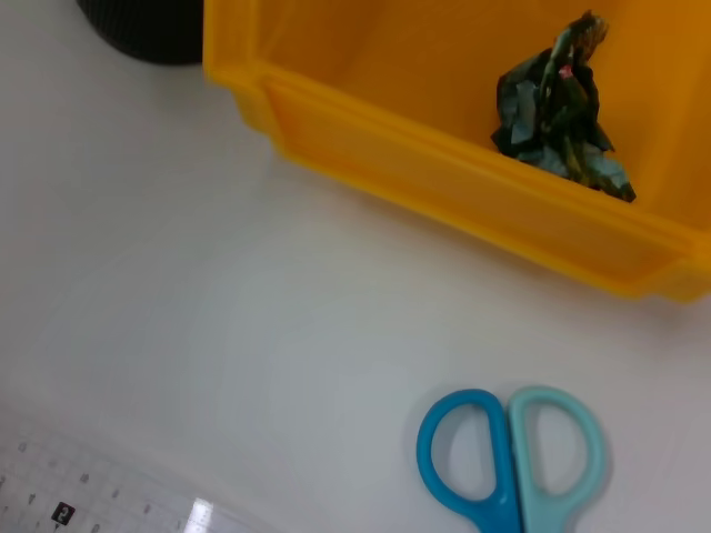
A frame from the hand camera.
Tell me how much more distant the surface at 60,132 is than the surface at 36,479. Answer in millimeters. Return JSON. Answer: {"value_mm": 41}
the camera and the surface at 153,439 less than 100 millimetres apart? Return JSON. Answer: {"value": false}
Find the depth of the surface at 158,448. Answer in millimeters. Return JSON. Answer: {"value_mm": 199}
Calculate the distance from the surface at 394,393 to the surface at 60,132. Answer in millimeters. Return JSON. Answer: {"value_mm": 146}
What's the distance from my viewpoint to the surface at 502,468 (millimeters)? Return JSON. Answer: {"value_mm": 191}
